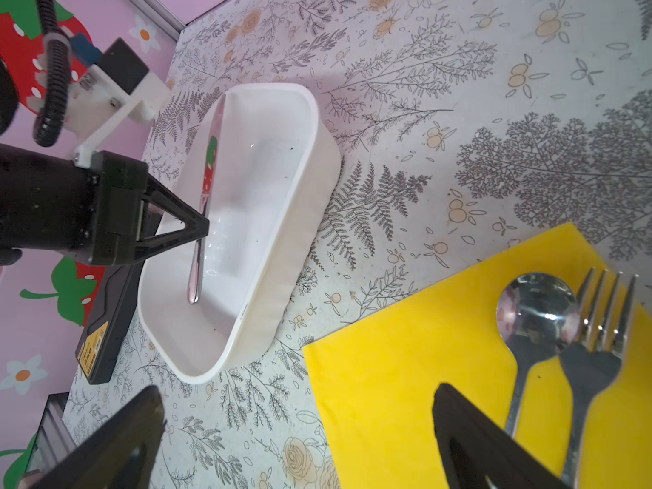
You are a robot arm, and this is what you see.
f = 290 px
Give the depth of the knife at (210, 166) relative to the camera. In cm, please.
About 28.1 cm.
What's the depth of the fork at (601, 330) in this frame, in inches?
About 6.4 in.
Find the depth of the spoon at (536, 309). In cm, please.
About 16.3 cm.
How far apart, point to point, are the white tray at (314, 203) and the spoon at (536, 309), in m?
About 0.156 m.
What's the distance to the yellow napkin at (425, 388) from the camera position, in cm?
About 19.6 cm.
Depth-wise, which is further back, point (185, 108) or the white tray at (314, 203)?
Point (185, 108).
